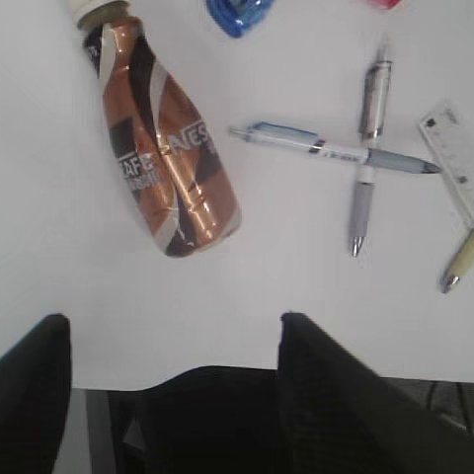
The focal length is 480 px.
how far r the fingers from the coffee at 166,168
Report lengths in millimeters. 163 mm
